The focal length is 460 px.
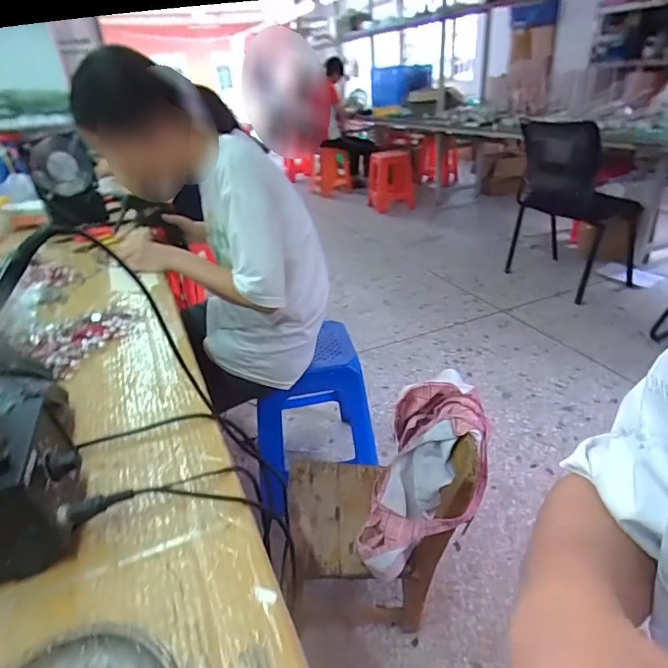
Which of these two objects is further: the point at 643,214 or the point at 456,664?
the point at 643,214

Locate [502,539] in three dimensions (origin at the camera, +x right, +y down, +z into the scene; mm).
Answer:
(439, 535, 1205)

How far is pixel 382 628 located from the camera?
3.341 feet

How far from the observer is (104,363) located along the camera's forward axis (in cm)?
63.4

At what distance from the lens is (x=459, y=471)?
80.7cm

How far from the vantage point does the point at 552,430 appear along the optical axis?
5.039 feet

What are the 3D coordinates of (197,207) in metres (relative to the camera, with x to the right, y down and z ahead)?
(-0.307, -0.284, 1.040)

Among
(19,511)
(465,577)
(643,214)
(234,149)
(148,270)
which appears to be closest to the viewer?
(19,511)

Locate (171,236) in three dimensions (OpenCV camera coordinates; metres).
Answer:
(-0.372, -0.224, 1.058)

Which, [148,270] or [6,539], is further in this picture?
[148,270]

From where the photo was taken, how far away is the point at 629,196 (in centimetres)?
233.5

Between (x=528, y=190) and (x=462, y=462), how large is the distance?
2.02m

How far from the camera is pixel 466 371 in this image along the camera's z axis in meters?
1.85

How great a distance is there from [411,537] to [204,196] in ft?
2.52

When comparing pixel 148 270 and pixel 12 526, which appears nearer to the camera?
pixel 12 526

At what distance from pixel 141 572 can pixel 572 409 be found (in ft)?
5.24

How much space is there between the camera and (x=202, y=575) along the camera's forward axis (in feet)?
1.16

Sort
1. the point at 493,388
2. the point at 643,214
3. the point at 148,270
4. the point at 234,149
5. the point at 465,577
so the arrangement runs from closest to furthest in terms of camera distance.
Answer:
the point at 234,149
the point at 148,270
the point at 465,577
the point at 493,388
the point at 643,214

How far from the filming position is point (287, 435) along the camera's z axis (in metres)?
1.57

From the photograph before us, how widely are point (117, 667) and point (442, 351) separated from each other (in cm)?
181.2

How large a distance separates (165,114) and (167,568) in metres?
0.79

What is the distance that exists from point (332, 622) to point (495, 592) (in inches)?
15.26

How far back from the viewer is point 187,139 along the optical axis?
915 mm
